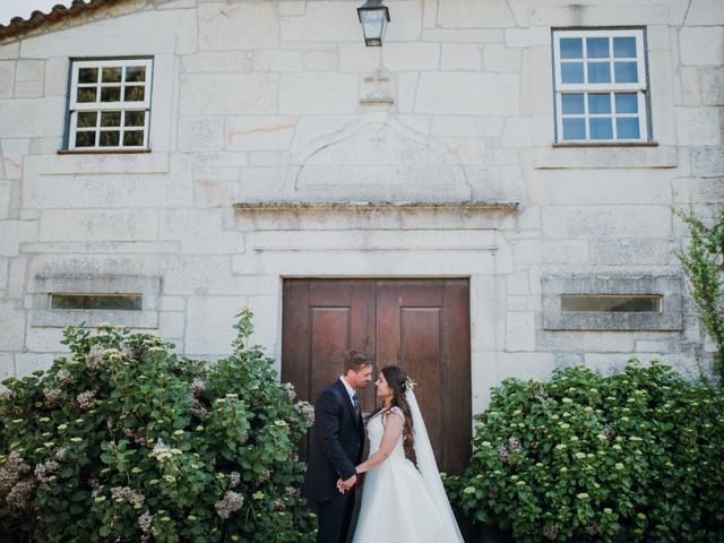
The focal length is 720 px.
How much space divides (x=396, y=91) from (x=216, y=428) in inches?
143

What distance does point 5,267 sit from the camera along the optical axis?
23.1ft

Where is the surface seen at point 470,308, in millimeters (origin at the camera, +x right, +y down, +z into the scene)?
(1002, 341, 6723)

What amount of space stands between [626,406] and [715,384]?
110 cm

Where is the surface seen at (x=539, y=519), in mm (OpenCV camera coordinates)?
(1392, 1953, 5699)

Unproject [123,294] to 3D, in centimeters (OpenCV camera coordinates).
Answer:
(-227, 22, 690)

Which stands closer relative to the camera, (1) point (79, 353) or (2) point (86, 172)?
(1) point (79, 353)

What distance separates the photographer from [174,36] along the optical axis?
725 cm

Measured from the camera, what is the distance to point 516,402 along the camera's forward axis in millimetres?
6074

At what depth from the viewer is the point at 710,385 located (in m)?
6.39

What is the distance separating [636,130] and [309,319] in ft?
11.8

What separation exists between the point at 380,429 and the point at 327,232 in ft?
6.64

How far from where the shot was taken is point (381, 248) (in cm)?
676

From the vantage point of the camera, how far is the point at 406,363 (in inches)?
264

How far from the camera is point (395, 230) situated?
6.77 metres

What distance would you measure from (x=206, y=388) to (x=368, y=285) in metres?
1.88

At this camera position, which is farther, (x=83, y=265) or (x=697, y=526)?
(x=83, y=265)

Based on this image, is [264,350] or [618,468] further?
[264,350]

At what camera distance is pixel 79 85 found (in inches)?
288

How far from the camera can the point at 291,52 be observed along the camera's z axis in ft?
23.5

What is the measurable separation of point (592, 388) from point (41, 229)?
5319 millimetres
